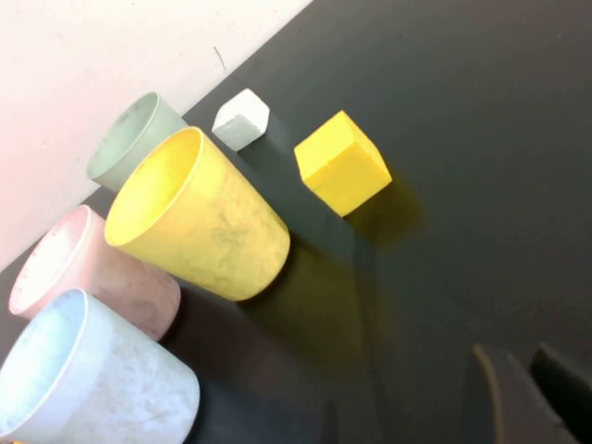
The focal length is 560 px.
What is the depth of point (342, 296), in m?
0.281
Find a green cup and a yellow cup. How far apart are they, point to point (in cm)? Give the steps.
Green cup: at (116, 166), depth ~ 37.6 cm
Yellow cup: at (188, 215), depth ~ 27.8 cm
Difference across the image ~ 7.4 cm
Depth difference = 37.6 - 27.8 = 9.8 cm
Distance = sqrt(difference across the image**2 + depth difference**2) = sqrt(7.4**2 + 9.8**2) = 12.3 cm
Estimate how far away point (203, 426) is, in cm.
29.7
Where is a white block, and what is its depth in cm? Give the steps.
Position in the image: (241, 120)
Edge pixels: (222, 140), (261, 101)
Size in pixels = sqrt((261 - 222)**2 + (140 - 101)**2) = 55 px
Actual size ~ 4.6 cm
Distance = focal length * actual size / size in pixels = 560 * 4.6 / 55 = 46.8 cm
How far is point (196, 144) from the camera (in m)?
0.317
